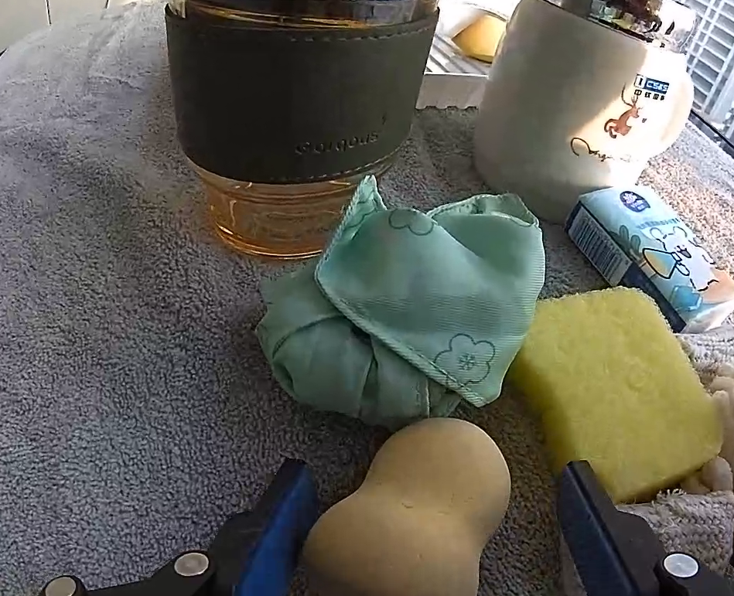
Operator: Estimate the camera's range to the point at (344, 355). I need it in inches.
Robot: 4.3 inches or so.
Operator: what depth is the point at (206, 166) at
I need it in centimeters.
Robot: Roughly 14.6 centimeters.
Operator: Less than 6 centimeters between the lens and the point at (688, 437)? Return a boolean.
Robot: False
